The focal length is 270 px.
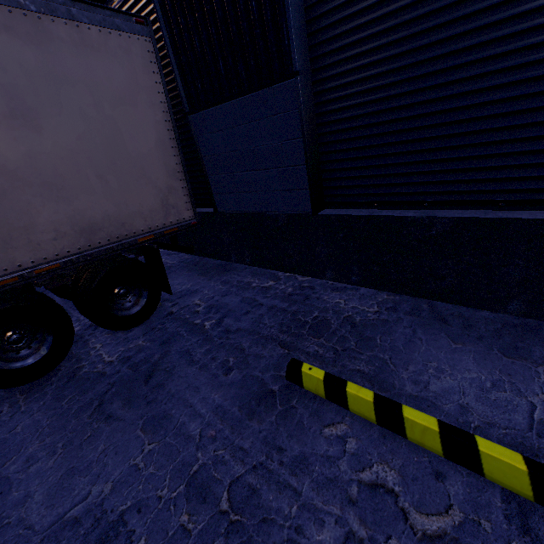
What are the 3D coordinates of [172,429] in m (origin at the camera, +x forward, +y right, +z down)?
(2.46, -0.90, 1.43)

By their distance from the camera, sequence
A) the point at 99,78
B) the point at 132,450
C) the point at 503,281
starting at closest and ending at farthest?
the point at 132,450, the point at 503,281, the point at 99,78

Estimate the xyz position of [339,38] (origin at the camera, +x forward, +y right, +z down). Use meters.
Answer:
(2.68, 0.67, -2.30)

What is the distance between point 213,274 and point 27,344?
306 centimetres

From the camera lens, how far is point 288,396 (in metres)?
2.60

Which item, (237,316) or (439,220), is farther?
(237,316)

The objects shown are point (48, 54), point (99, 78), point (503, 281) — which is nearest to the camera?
point (503, 281)

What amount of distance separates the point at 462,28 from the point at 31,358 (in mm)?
5432

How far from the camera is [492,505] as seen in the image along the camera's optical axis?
165 cm

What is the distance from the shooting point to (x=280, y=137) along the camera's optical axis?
132 inches

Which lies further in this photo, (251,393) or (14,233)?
(14,233)

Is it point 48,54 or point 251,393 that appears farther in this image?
point 48,54

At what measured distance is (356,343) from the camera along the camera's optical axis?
3123 mm

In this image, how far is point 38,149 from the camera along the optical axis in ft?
9.89

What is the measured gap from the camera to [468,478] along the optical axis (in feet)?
5.89

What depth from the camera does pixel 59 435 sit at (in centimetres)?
259

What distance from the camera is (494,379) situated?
2.44 metres

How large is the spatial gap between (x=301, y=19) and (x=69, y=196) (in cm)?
324

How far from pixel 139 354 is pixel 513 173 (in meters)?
4.45

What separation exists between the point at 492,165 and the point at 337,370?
2.38 meters

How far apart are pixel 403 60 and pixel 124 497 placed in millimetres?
4261

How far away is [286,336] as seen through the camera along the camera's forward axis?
3.44 meters

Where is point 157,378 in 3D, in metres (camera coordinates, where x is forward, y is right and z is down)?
(3.09, -1.30, 1.21)
